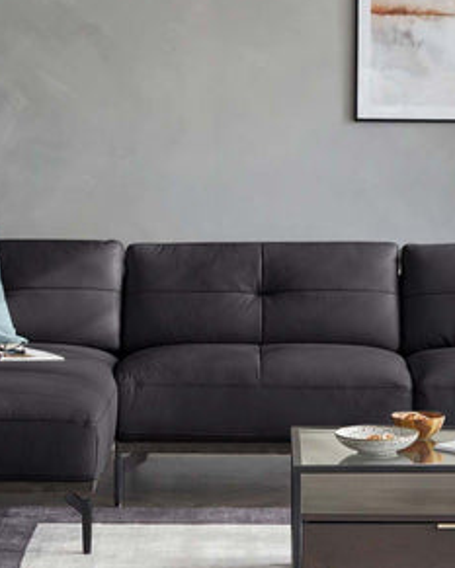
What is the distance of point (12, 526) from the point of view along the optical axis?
5.08 m

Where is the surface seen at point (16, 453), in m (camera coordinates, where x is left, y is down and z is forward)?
(0.61, 0.49, 4.78)

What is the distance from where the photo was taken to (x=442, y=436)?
459 cm

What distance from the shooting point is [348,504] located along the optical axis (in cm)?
434

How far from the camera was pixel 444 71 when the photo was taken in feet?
21.7

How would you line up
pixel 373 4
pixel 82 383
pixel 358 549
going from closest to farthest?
pixel 358 549
pixel 82 383
pixel 373 4

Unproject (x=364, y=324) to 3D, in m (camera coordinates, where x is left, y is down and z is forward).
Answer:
(-0.48, 0.14, 5.77)

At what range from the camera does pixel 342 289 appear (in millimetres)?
5821

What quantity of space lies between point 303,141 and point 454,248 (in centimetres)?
105

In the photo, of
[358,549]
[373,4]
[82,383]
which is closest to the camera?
[358,549]

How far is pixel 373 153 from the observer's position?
21.9 feet

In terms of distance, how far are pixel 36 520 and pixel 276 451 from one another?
0.79 meters

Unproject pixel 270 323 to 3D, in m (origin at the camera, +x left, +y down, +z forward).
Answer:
(-0.15, 0.14, 5.79)

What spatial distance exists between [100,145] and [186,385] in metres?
1.68

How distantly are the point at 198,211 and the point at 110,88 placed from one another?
620mm

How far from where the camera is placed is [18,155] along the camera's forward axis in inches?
262

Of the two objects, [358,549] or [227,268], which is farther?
[227,268]

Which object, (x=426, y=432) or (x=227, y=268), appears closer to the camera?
(x=426, y=432)

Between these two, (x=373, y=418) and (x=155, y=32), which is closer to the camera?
(x=373, y=418)

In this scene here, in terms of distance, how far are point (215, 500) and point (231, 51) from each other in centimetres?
206

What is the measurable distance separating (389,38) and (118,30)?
43.7 inches

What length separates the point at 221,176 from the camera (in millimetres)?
6670

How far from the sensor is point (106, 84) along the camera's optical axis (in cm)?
662
